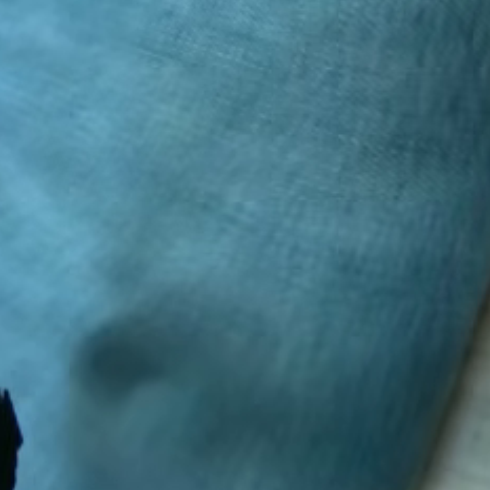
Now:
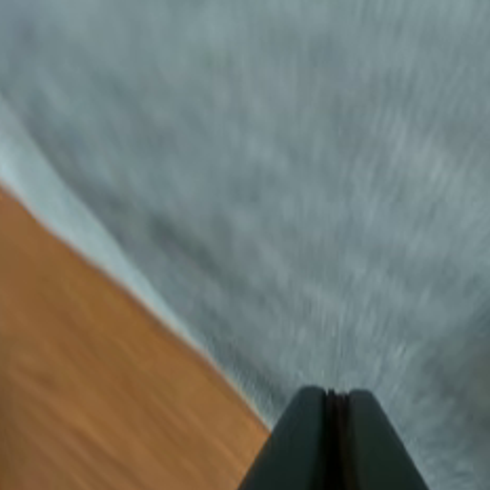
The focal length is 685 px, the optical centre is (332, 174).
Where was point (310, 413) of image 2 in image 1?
on the gripper
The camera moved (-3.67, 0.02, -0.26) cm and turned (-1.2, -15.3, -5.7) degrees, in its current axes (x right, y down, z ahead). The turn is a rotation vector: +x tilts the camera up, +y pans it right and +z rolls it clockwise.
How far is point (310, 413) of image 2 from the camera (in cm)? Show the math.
In image 1: it moves with the camera, so can't triangulate
Depth by eye: about 8.1 cm
